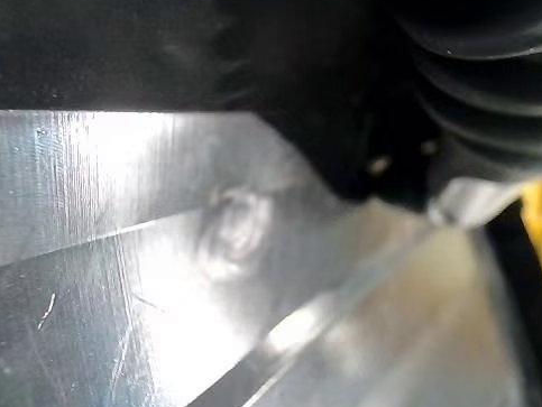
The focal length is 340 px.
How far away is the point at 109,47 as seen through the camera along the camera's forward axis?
2.20 inches

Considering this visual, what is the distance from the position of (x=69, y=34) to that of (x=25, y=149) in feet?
0.062

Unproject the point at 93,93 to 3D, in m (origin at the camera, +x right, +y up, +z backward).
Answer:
(-0.028, 0.017, -0.054)

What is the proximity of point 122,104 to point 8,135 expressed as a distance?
0.017 metres

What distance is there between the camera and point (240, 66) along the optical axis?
2.83 inches

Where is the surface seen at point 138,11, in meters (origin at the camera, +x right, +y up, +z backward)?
(-0.022, 0.032, -0.059)

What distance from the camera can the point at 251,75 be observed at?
74 millimetres

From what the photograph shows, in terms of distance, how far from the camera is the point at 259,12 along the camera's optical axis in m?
0.072

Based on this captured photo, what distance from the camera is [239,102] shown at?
0.074m

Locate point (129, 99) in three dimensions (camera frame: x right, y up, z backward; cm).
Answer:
(-2.4, 1.7, -5.8)

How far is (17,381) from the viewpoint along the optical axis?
0.042 meters

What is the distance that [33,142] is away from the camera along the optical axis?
4.8cm

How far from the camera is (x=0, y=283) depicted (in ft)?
0.142

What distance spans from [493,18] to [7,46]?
0.212 ft

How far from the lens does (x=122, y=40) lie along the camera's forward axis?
0.057 meters

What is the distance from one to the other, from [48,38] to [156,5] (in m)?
0.019
